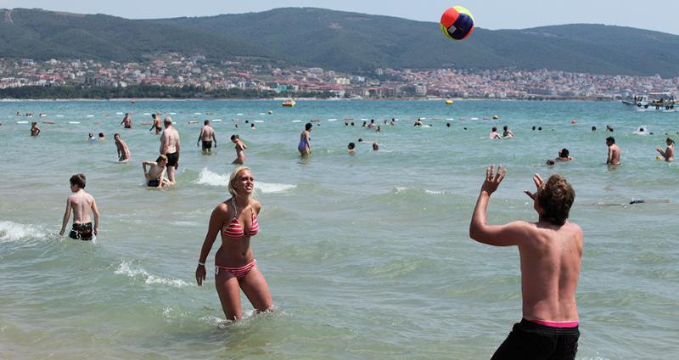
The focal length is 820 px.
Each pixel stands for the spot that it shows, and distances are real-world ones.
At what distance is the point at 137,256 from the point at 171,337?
10.3 ft

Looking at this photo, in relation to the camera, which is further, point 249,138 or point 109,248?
point 249,138

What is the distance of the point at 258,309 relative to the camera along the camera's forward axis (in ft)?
20.9

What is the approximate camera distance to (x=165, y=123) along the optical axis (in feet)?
55.9

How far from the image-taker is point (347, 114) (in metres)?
77.8

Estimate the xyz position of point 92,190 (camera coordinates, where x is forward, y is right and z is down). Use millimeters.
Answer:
(16188, -4892, 210)

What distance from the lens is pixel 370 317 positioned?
6.98 meters

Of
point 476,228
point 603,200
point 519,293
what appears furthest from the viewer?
point 603,200

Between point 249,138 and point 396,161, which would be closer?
point 396,161

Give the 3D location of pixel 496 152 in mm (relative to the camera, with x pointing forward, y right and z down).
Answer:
(27594, 5307, -930)

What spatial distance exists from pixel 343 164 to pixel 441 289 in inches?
606

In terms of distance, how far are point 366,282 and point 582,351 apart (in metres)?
2.77

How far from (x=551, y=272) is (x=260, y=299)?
2.90 m

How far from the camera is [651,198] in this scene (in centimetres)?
1535

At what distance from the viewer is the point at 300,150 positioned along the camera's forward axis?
82.9 feet

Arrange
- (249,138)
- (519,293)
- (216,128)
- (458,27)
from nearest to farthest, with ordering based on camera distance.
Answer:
(519,293) → (458,27) → (249,138) → (216,128)

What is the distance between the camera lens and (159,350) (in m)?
6.20

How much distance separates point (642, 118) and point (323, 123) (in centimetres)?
2551

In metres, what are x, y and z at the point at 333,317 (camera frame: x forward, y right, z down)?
(6.96, -0.05, 1.17)

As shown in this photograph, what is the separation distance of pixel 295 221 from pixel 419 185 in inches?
258

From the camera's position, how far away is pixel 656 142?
33.1 metres

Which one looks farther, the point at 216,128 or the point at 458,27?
the point at 216,128

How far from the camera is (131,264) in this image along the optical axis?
884cm
